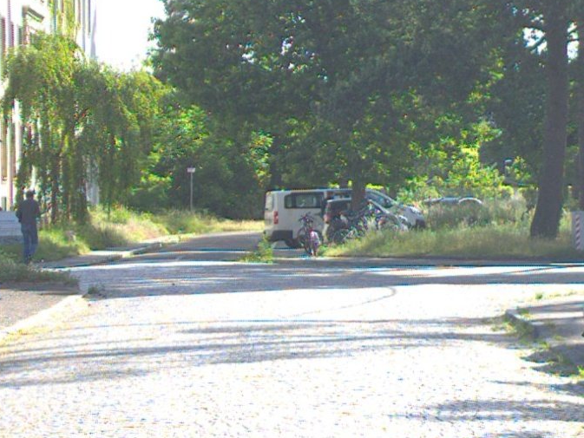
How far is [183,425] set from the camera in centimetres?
1938

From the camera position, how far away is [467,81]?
74.6 metres

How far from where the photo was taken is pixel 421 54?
7138 centimetres

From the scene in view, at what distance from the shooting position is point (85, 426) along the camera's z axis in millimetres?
19519

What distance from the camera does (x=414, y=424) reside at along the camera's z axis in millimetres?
19631

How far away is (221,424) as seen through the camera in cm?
1936

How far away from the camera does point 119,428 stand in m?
19.4

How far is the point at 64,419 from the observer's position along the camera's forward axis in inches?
803
